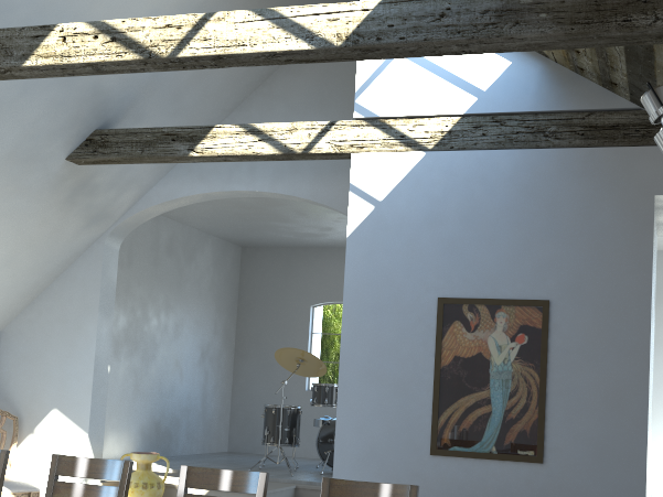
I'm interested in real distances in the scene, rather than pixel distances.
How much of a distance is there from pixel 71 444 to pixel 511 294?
176 inches

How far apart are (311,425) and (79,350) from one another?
5.22m

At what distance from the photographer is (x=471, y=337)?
6.41 metres

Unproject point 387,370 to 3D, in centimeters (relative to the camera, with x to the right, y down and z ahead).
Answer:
(38, 83, 656)

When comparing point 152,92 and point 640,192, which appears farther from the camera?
point 152,92

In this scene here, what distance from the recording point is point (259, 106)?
863cm

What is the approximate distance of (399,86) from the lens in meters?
6.87

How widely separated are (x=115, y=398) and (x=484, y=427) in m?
5.84

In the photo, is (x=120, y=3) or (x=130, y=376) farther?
(x=130, y=376)

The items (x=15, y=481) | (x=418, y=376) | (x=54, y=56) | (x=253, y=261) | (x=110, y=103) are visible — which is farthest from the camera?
(x=253, y=261)

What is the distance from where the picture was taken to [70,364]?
29.0 feet

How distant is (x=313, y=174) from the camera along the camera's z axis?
8358 mm

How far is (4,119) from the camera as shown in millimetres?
6899

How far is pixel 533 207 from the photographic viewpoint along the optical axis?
6421mm

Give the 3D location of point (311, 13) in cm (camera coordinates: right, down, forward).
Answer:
(-10, -117, 497)

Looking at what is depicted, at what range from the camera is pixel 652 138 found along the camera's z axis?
626 centimetres

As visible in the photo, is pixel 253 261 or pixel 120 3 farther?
pixel 253 261

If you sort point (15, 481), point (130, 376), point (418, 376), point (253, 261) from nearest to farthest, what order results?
1. point (418, 376)
2. point (15, 481)
3. point (130, 376)
4. point (253, 261)

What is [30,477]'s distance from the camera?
879cm

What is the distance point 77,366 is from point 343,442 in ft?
10.7

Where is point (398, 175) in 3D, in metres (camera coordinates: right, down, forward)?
(0.46, -0.50, 6.76)

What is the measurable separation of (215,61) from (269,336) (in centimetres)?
892

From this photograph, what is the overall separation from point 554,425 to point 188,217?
683 cm
